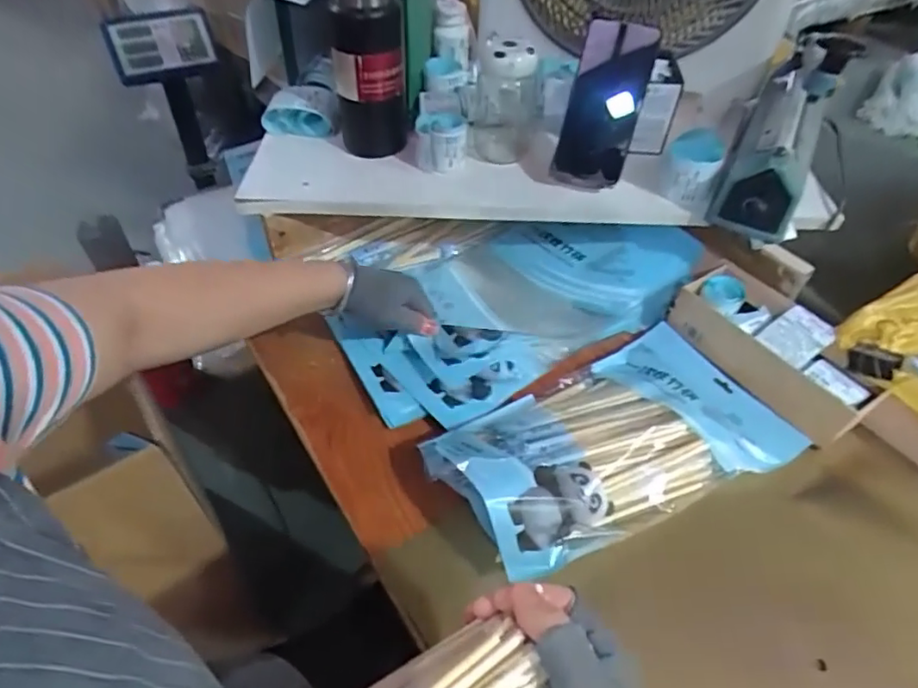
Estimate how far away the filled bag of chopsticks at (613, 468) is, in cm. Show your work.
Edges: (421, 452), (808, 440)
Physical size ≈ 36.5 cm
Size in pixels = √((808 − 421)² + (452 − 440)²) = 387 px
Focal length ≈ 580 px
Depth = focal length × physical size ÷ size in pixels = 580 × 36.5 ÷ 387 = 54.7 cm
